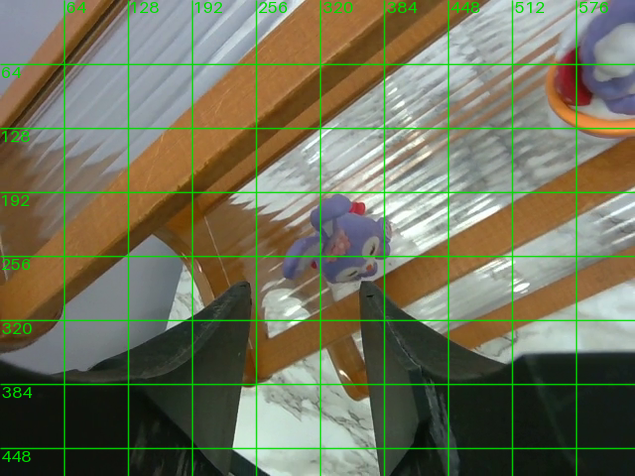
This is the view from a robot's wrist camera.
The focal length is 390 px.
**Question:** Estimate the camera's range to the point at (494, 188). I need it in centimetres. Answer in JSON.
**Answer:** {"result_cm": 34}

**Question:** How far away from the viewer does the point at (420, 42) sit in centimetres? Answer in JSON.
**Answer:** {"result_cm": 22}

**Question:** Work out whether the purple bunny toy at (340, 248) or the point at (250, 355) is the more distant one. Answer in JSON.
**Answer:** {"result": "point at (250, 355)"}

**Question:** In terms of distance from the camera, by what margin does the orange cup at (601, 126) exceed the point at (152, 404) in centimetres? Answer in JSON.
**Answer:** {"result_cm": 8}

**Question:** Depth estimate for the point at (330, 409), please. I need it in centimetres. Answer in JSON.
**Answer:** {"result_cm": 39}

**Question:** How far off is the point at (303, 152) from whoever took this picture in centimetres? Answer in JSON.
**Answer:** {"result_cm": 44}

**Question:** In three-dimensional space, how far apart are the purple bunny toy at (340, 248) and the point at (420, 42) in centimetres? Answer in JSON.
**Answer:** {"result_cm": 14}

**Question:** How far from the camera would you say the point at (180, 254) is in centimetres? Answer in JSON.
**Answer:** {"result_cm": 26}

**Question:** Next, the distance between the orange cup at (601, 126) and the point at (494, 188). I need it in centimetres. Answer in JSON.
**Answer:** {"result_cm": 20}

